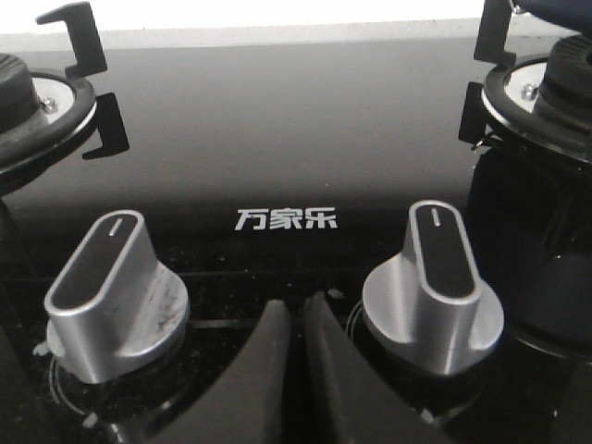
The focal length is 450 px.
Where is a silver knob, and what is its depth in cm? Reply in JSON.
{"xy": [432, 312], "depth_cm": 12.3}
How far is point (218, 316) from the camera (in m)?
0.171
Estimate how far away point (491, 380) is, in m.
0.146
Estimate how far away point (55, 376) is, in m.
0.153
